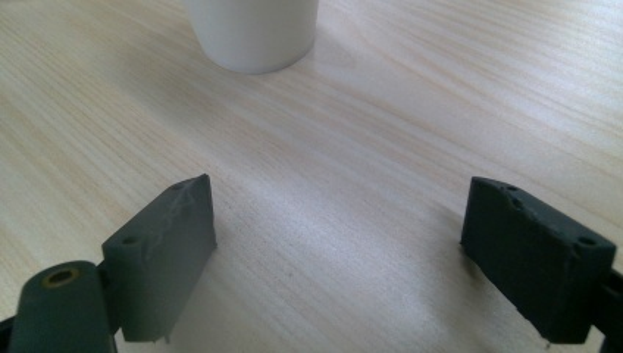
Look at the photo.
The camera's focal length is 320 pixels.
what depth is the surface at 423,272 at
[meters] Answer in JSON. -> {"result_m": 0.103}
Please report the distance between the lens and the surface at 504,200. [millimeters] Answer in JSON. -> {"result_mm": 76}
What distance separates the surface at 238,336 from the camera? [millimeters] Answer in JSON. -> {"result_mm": 94}
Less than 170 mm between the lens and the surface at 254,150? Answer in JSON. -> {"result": true}
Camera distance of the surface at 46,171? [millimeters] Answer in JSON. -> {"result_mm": 119}
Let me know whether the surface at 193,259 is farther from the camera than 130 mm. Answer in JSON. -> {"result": false}
